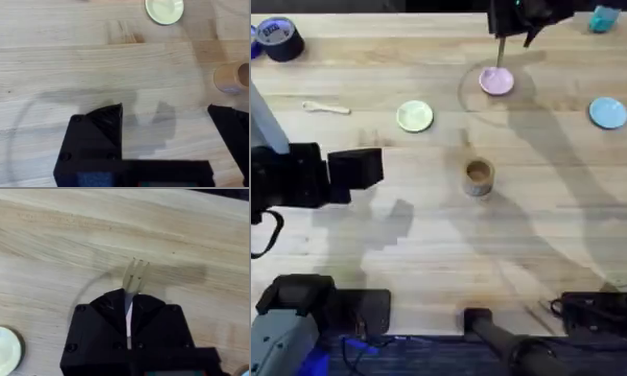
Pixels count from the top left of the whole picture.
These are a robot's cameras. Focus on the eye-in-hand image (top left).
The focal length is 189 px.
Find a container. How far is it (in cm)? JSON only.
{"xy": [236, 77], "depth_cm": 34.6}
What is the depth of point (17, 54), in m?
0.327
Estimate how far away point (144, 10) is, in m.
0.375
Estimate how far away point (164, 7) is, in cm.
37.9
